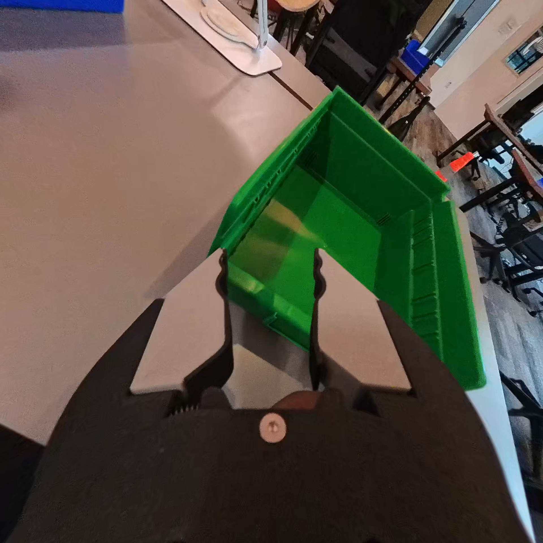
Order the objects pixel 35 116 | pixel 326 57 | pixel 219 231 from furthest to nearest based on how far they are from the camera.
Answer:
pixel 326 57
pixel 35 116
pixel 219 231

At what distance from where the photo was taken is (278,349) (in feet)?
0.692

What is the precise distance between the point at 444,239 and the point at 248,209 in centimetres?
24.4

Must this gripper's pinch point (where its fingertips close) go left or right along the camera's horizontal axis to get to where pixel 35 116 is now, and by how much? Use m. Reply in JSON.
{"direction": "left", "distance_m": 0.207}

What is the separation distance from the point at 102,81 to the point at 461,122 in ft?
22.533

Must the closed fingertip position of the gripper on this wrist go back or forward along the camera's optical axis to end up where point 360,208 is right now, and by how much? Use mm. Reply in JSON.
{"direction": "forward", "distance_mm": 222}

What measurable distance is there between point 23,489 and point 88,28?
0.444m

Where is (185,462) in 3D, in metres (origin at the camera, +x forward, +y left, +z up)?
(0.044, 0.017, -0.037)

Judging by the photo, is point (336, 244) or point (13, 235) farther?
point (336, 244)

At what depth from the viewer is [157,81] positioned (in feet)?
0.959

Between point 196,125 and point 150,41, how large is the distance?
0.158 metres

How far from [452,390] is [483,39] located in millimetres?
7052

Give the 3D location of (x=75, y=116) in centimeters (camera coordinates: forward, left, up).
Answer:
(21.8, 18.7, 14.8)

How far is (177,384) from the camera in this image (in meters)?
0.062

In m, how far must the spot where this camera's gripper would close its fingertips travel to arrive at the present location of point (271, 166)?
0.061

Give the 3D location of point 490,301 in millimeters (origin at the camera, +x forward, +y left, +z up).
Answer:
(2264, -2180, -299)

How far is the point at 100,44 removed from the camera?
10.76 inches

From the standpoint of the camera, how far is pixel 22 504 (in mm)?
112

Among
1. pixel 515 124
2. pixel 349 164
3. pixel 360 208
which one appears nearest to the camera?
pixel 349 164

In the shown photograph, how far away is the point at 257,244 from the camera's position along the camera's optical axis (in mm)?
248

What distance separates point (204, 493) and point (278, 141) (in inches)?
15.89

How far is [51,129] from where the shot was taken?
0.202 m

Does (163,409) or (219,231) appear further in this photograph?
(219,231)

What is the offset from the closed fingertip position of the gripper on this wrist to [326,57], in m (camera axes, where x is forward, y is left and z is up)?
(1.406, -0.377, 1.450)

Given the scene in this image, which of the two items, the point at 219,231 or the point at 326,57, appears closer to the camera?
the point at 219,231

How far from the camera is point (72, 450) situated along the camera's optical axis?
49 millimetres

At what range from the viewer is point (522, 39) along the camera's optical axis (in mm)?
3966
